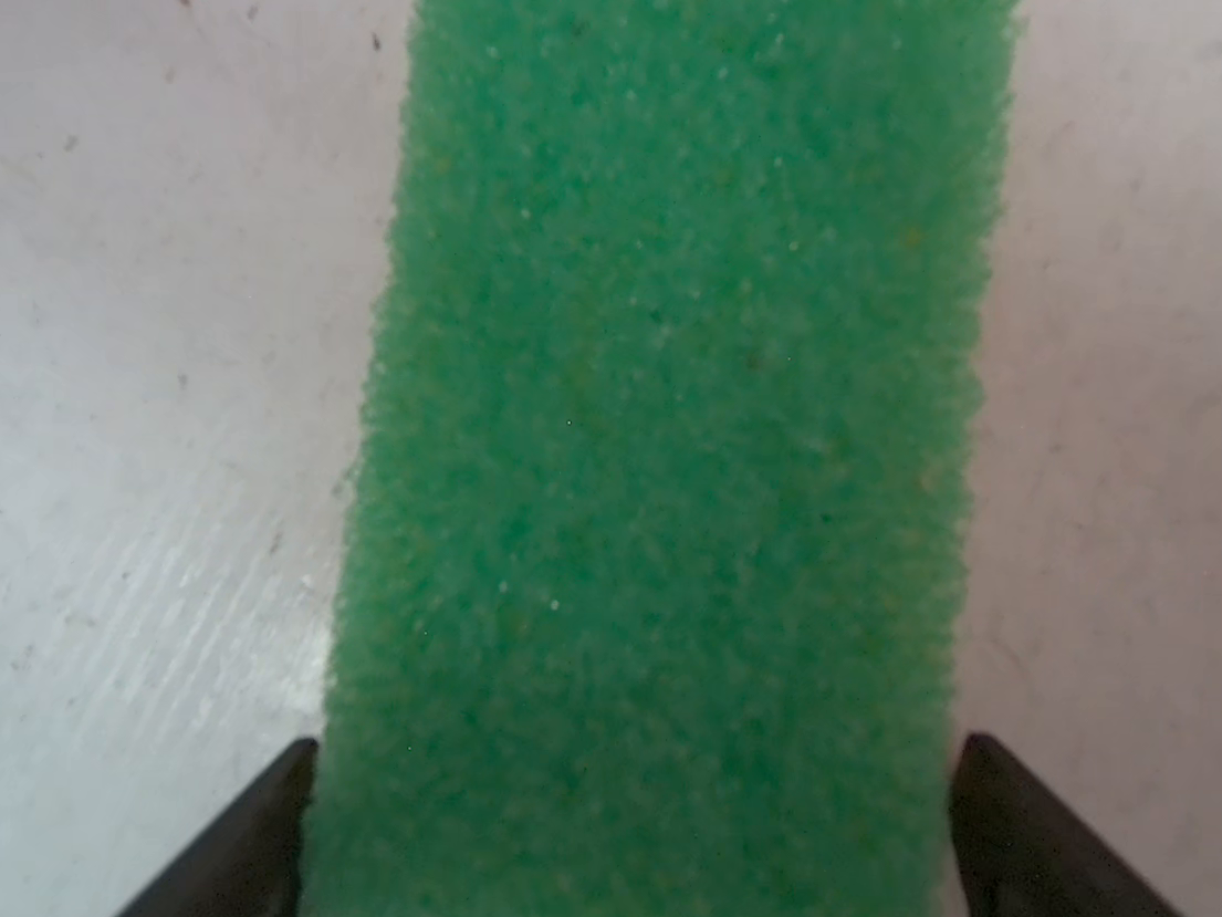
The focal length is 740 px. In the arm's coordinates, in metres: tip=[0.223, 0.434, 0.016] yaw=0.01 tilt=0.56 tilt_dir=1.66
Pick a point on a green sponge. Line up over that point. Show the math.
Green sponge: pixel (639, 685)
Where the gripper would land: (620, 777)
Gap right in the picture ≈ 0.002 m
Gap up in the picture ≈ 0.016 m
Picture right, in the arm's axes = (cos(yaw), sin(yaw)) = (cos(0.01), sin(0.01)) = (1.000, 0.010)
Picture up, in the arm's axes = (-sin(yaw), cos(yaw)) = (-0.010, 1.000)
Move = gap right × picture right + gap up × picture up = 0.002 × (1.000, 0.010) + 0.016 × (-0.010, 1.000) = (0.002, 0.016) m
Goal = tip + move = (0.223, 0.434) + (0.002, 0.016) = (0.225, 0.450) m
Distance to move = √(0.002² + 0.016²) = 0.016 m
Lined up already (within 0.02 m)? 0.016 < 0.02, so yes
